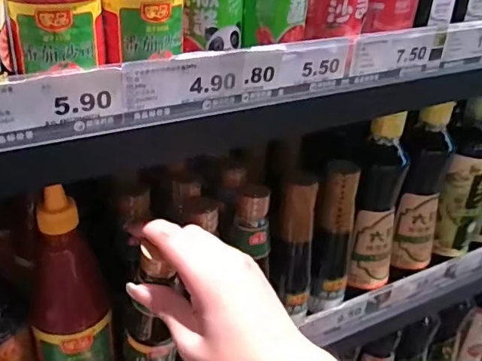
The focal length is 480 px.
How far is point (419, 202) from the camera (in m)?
0.526
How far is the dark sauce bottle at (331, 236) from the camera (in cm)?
50.7
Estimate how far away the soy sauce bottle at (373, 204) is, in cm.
52.0
